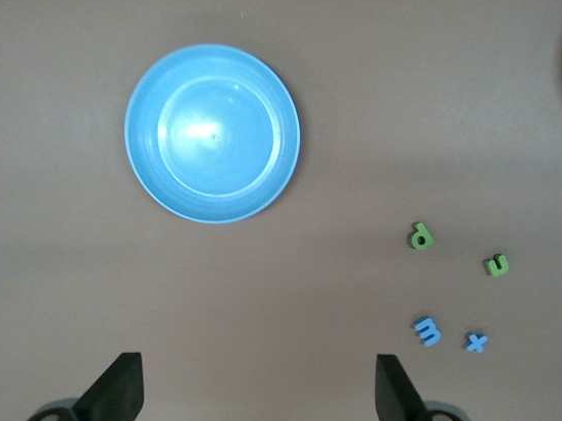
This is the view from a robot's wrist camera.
Question: Kindly provide the distance between the spot at pixel <403, 343> and the blue plate located at <213, 134>. Roughly is fine.
Answer: Around 0.37 meters

Question: i need the depth for the blue plate located at <213, 134>
Roughly is fine.
Answer: Around 0.47 meters

Question: How far would I have to move to get from the spot at pixel <3, 33> to the spot at pixel <265, 9> in a straight line? Roughly is fine.
Answer: Around 0.30 meters

Question: The spot at pixel <403, 343> vs the spot at pixel <265, 9>: is the first one nearer the camera?
Answer: No

Question: Depth estimate for the spot at pixel <297, 364>, please. Roughly is fine.
Answer: Around 0.53 meters

Question: what is distance between the spot at pixel <26, 140> and the spot at pixel <6, 353>
Roughly is fine.
Answer: Around 0.29 meters

Question: Give me the direct distance from the spot at pixel <258, 391> to the spot at pixel <297, 364>. Roughly is fine.
Answer: Around 0.07 meters

